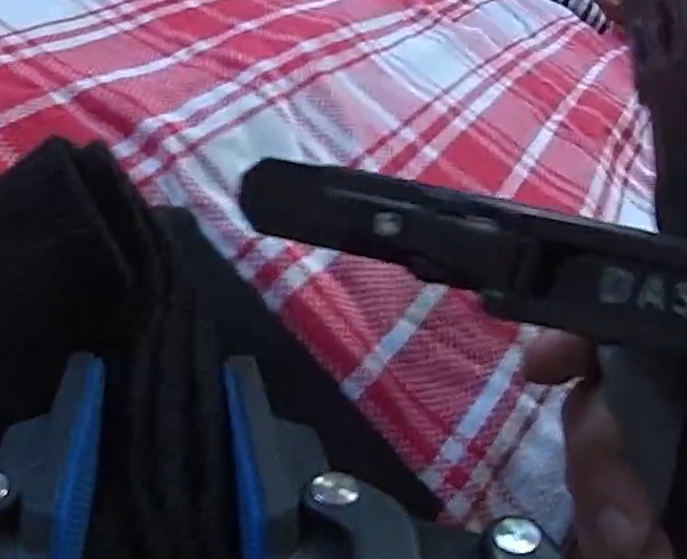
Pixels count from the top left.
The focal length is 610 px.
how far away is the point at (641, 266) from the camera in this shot 10.4cm
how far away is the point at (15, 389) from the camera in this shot 11.1cm
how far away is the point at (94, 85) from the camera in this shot 23.5cm
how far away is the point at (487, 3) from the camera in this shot 46.0cm
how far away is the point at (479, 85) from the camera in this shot 35.4cm
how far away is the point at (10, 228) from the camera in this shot 11.6cm
